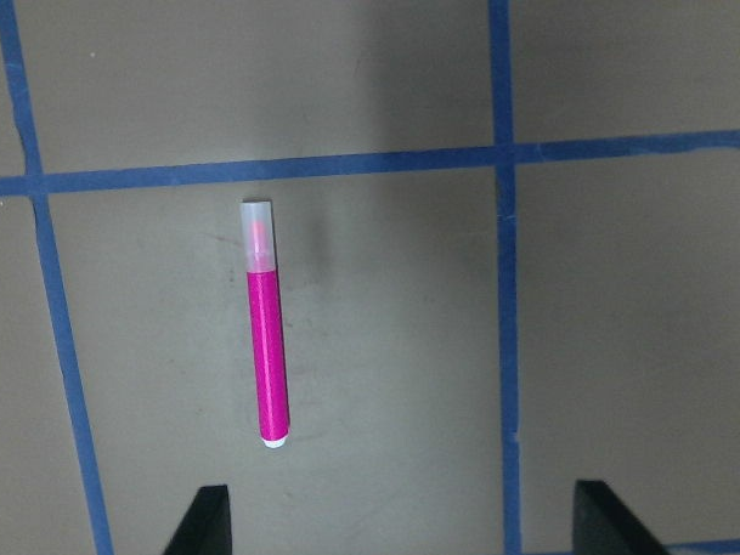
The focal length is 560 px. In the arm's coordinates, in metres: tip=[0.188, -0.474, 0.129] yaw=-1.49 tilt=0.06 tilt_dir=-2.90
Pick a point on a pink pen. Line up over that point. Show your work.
Pink pen: pixel (267, 326)
Where the gripper would land: (376, 351)
Error right in the picture ≈ -0.058 m
Error up in the picture ≈ 0.019 m
Picture right, in the arm's axes = (cos(yaw), sin(yaw)) = (cos(-1.49), sin(-1.49)) = (0.081, -0.997)
Picture up, in the arm's axes = (-sin(yaw), cos(yaw)) = (0.997, 0.081)
Move = error right × picture right + error up × picture up = -0.058 × (0.081, -0.997) + 0.019 × (0.997, 0.081) = (0.014, 0.059) m
New position = tip + move = (0.188, -0.474) + (0.014, 0.059) = (0.202, -0.415) m
Distance to move = √(0.014² + 0.059²) = 0.061 m
Lined up already (within 0.02 m)? 0.061 ≥ 0.02, so no
